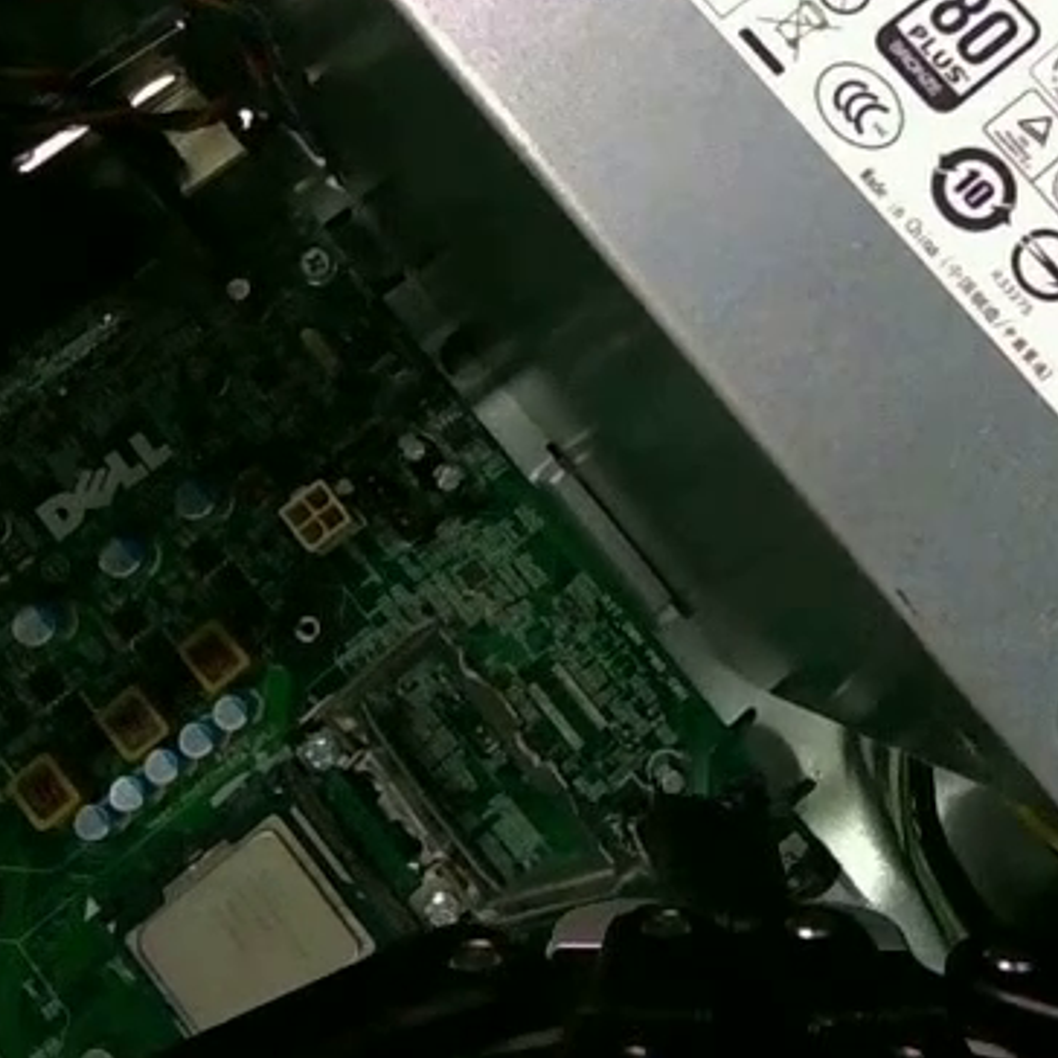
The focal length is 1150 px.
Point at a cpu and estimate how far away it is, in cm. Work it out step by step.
Position in the image: (245, 931)
Edges: (163, 992), (324, 877)
Size in pixels = √((324 - 163)² + (992 - 877)²) = 198 px
Real size ≈ 3.3 cm
Depth = focal length × real size / size in pixels = 1150 × 3.3 / 198 = 19.2 cm
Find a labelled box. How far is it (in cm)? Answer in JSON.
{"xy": [966, 202], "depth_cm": 9.0}
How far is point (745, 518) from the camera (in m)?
0.111
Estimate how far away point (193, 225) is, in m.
0.208
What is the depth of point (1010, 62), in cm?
9.3
